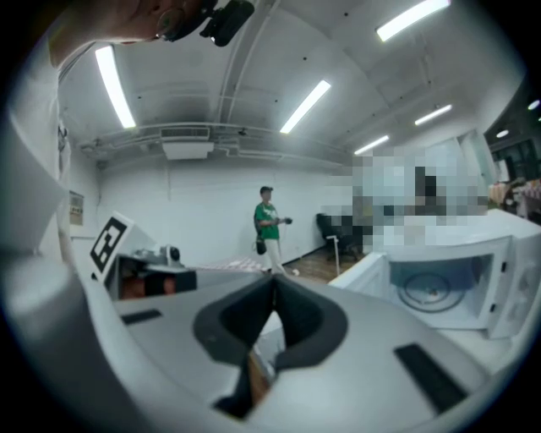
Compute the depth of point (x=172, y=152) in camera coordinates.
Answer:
2.00 m.
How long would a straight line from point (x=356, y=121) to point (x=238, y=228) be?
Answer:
4.90 m.
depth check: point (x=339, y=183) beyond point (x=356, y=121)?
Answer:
Yes.
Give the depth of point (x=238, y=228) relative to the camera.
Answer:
2.86 m.
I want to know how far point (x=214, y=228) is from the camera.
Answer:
2.62 m.
